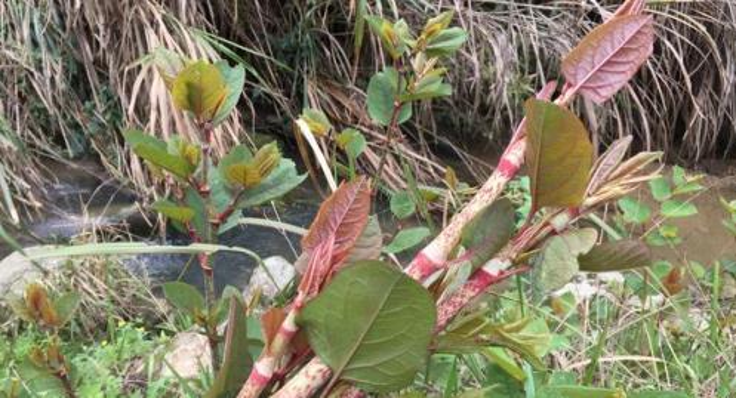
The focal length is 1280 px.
Is the breadth of the green leaf at column 372, row 326 smaller than 100 mm? True or false?
True.
Compute the real length of the young red leaf at column 335, row 231. (in mm)
73 mm.
Let me know the depth of the young red leaf at column 335, row 231. (in mm)
729 mm.
Teleop here, how wide is the grey stone at column 187, row 355 so I can set the jaws? (in mm)
75 mm.
